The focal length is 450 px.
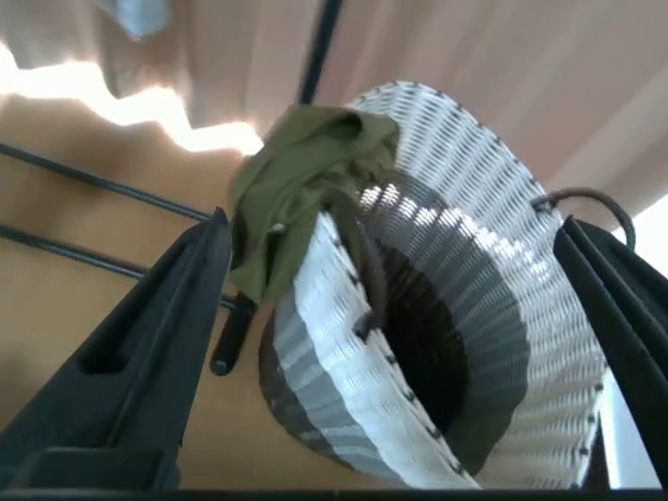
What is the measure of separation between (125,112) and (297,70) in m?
0.36

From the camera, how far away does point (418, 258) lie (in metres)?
0.75

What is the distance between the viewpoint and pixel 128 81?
95.1cm

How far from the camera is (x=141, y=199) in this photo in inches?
33.50

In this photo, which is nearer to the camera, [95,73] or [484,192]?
[484,192]

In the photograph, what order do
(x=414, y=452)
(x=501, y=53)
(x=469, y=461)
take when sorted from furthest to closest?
(x=501, y=53)
(x=469, y=461)
(x=414, y=452)

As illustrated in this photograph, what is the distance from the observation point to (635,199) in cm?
86.0

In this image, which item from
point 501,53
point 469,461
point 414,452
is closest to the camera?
point 414,452

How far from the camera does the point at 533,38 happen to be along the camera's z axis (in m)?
0.72

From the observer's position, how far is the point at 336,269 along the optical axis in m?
0.40

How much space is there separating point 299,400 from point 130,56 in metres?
0.76

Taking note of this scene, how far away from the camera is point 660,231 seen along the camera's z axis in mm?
810

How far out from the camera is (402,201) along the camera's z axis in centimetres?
70.9

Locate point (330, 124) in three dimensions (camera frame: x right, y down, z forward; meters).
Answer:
(-0.002, -0.110, 0.394)

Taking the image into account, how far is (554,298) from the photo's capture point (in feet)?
1.79

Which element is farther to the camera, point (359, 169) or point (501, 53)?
point (501, 53)

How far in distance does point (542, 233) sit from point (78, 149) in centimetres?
82.0

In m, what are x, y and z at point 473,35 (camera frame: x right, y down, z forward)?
(0.243, -0.372, 0.759)

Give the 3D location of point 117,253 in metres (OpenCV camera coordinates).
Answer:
(-0.370, 0.006, 0.795)

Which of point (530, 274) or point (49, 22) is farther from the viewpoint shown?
point (49, 22)

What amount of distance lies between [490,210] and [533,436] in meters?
0.31

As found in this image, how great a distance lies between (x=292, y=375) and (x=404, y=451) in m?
0.21
